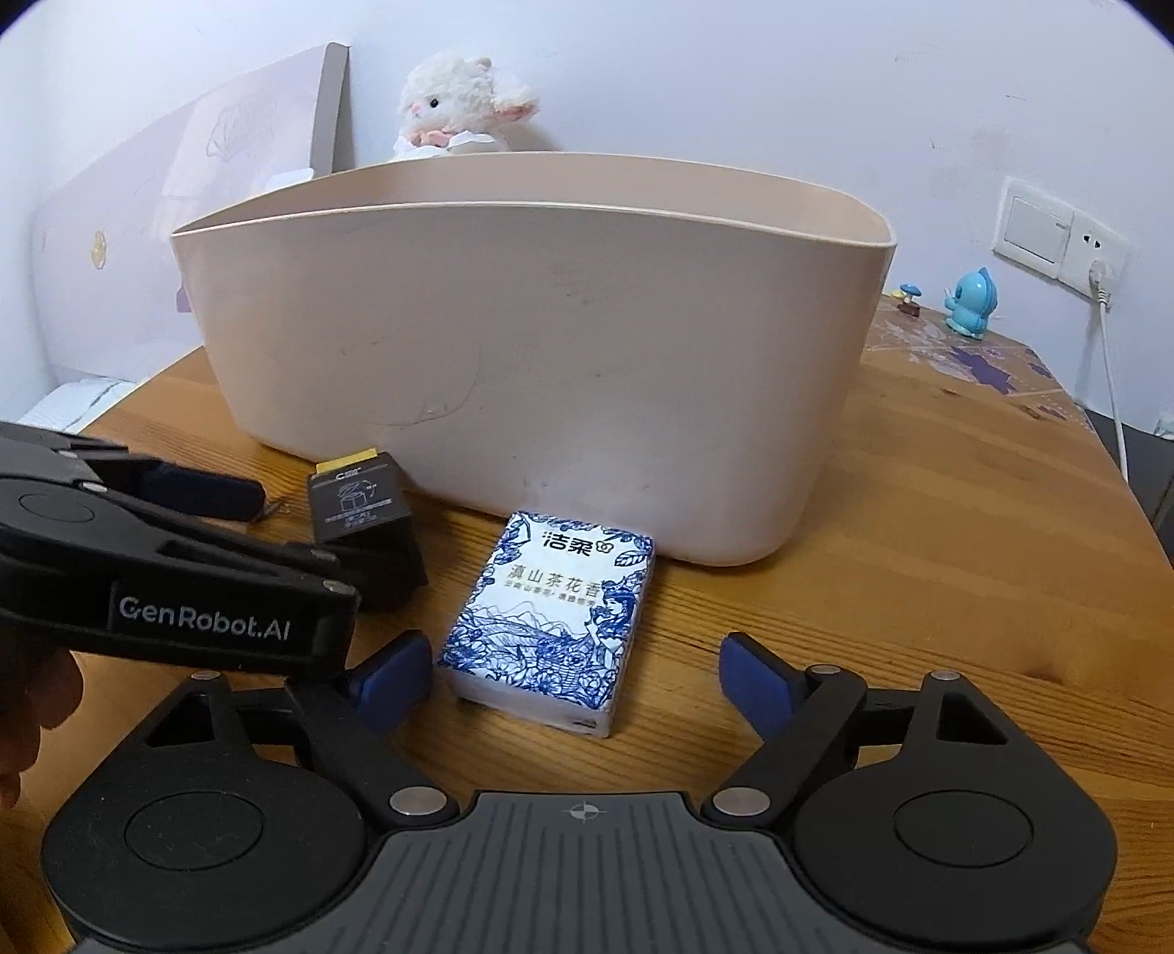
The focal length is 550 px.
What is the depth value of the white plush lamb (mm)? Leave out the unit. 416
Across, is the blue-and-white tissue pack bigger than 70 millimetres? no
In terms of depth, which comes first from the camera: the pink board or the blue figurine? blue figurine
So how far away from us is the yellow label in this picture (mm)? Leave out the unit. 183
